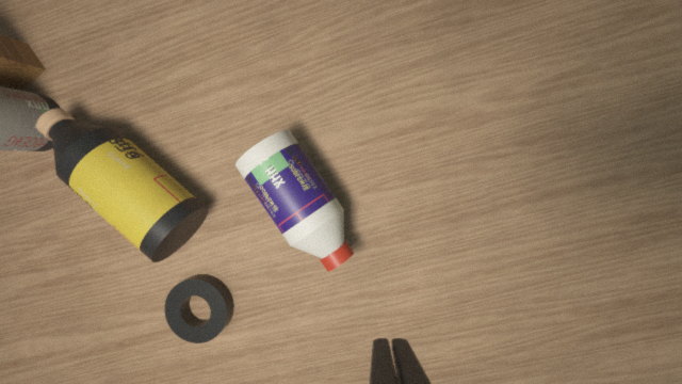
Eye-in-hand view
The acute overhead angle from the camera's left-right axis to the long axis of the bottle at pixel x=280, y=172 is 55°.
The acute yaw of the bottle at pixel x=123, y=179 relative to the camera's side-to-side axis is 40°.
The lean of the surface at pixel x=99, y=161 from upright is 62°.
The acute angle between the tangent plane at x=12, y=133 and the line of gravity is 0°.
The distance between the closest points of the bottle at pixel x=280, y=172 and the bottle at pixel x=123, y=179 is 0.050 m.
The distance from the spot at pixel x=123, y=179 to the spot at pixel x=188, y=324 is 0.158 m.
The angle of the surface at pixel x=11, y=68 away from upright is 0°.
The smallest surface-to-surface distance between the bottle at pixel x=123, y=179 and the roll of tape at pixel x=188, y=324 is 0.028 m.
